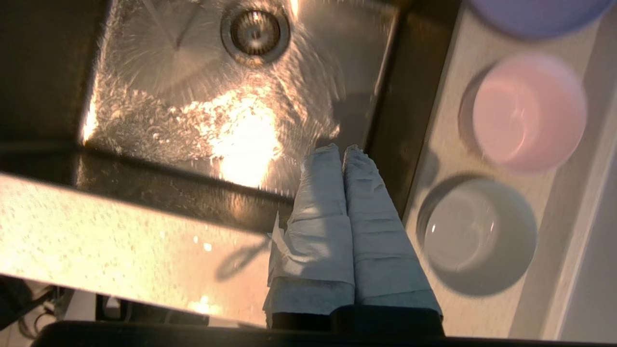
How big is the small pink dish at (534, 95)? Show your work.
Physical span ≈ 12.0 cm
Endpoints: (516, 171), (544, 54)
Apparent span = √((544 − 516)² + (171 − 54)²) = 120 px
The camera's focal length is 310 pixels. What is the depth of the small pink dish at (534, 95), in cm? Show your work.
Depth = focal length × physical span ÷ apparent span = 310 × 12.0 ÷ 120 = 31.0 cm
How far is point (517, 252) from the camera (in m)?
0.339
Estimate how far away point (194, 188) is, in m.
0.516
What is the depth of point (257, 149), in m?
0.550
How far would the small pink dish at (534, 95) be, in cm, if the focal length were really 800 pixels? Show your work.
Depth = focal length × physical span ÷ apparent span = 800 × 12.0 ÷ 120 = 80.0 cm
